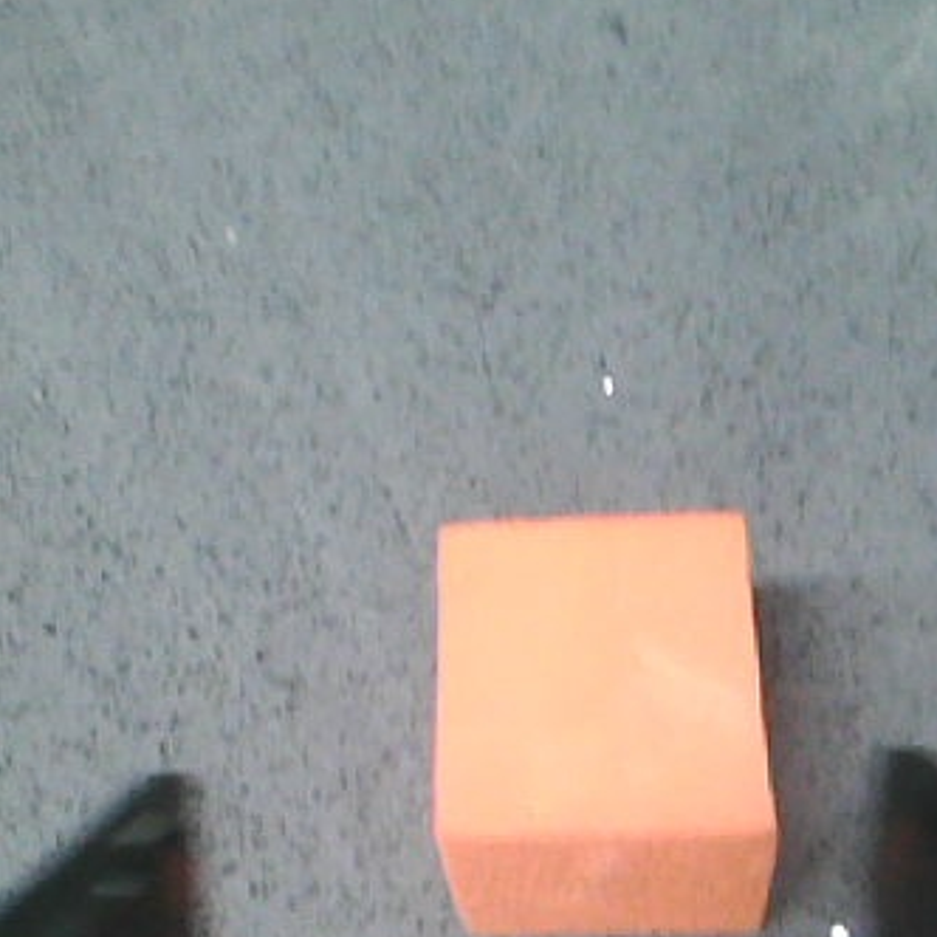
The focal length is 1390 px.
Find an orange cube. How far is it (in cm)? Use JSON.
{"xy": [599, 738], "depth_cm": 24.1}
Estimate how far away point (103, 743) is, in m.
0.312
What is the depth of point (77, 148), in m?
0.423
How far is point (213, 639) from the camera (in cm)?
32.6
